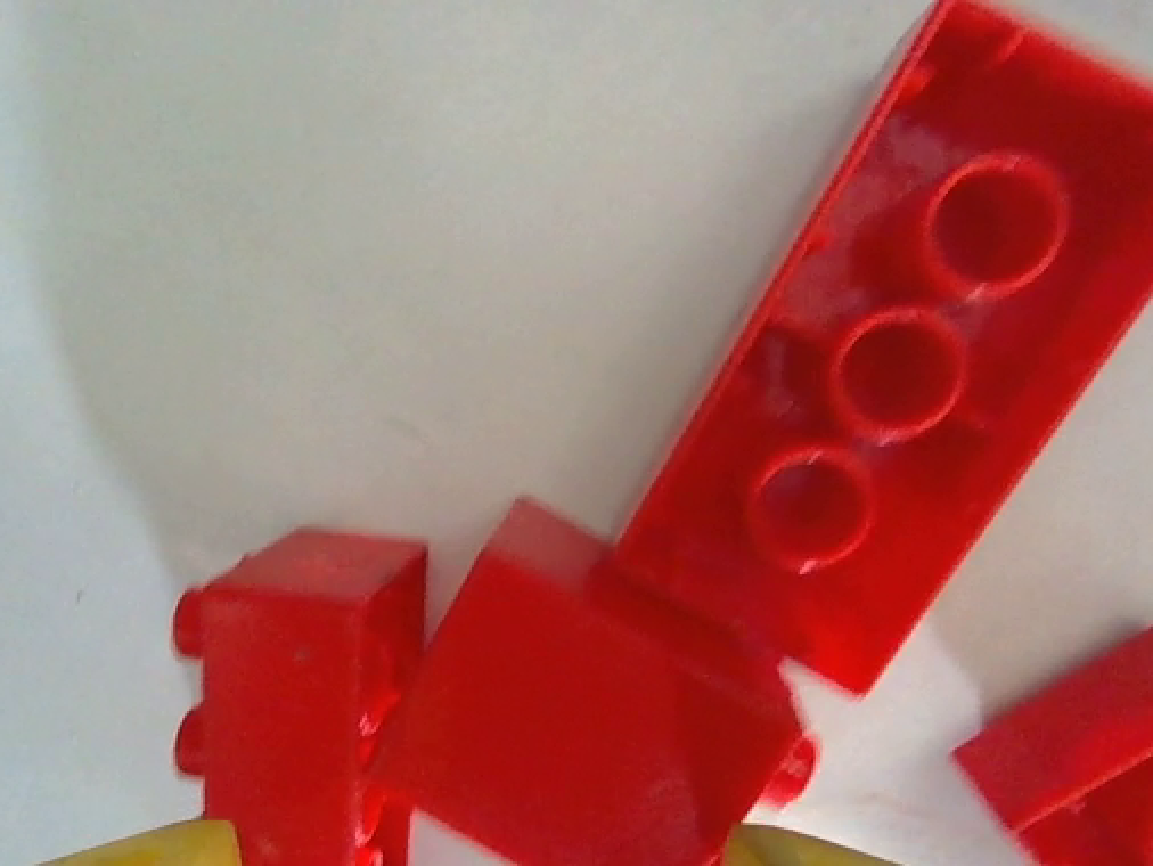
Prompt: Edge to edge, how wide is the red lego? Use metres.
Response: 0.039

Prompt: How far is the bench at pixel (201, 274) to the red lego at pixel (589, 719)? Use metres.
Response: 0.080

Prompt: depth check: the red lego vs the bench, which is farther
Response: bench

